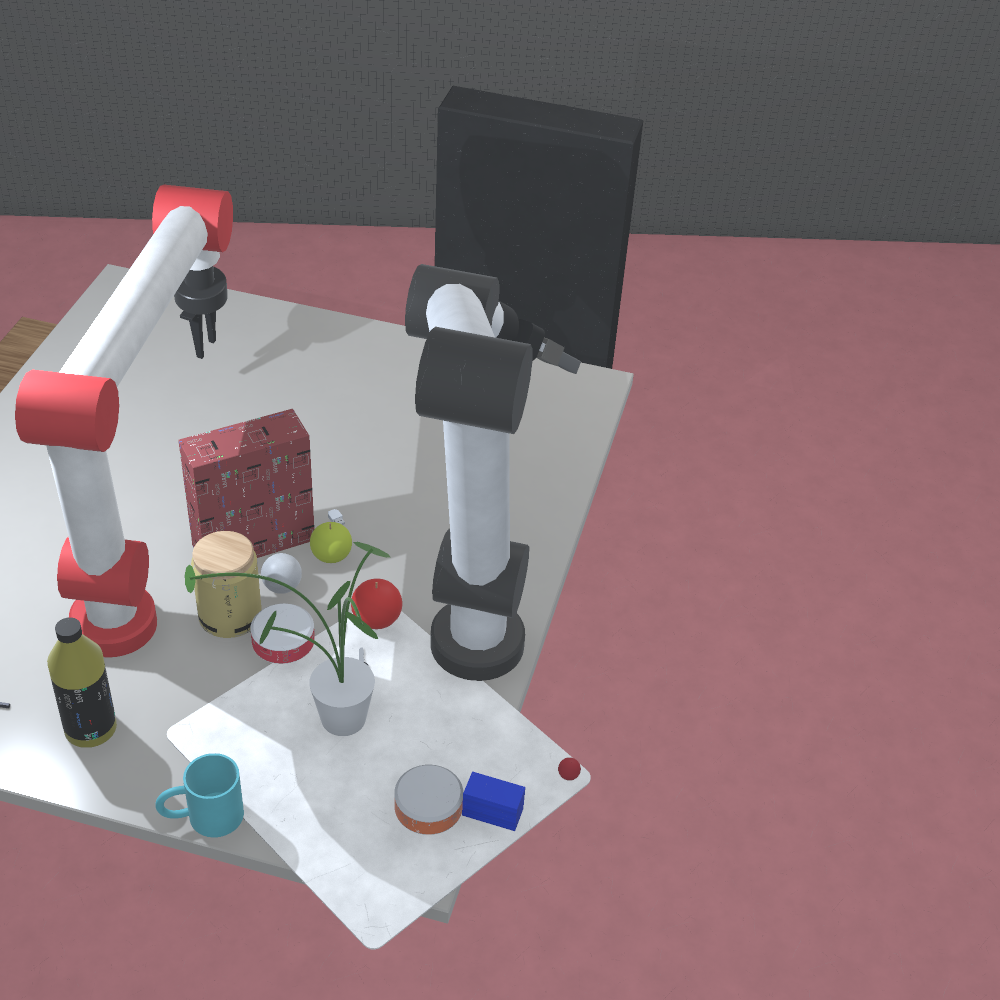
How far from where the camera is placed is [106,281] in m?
2.632

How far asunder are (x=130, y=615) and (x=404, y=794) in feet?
1.536

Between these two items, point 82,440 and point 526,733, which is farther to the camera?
point 526,733

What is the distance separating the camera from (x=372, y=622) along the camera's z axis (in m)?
2.036

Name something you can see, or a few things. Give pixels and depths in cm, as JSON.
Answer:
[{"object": "bottle", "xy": [81, 686], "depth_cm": 182.7}, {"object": "ball", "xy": [569, 768], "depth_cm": 188.3}]

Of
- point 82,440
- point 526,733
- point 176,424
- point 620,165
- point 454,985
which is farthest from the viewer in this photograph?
point 620,165

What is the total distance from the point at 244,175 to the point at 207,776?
2.600 metres

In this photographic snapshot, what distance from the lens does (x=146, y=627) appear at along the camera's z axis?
2016 mm

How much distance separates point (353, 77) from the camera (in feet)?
12.817

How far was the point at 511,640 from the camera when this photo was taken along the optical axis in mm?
2022

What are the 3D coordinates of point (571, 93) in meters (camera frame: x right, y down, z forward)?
(0.188, -1.071, 3.951)

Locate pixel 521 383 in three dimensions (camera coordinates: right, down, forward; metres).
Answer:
(0.023, -0.124, 1.598)

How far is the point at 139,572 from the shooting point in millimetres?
1976

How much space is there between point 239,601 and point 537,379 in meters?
0.721

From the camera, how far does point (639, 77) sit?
3923mm

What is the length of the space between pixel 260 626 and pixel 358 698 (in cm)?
21.1

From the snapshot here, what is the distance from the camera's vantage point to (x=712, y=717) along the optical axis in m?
3.003

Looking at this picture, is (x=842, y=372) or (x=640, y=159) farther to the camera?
(x=640, y=159)
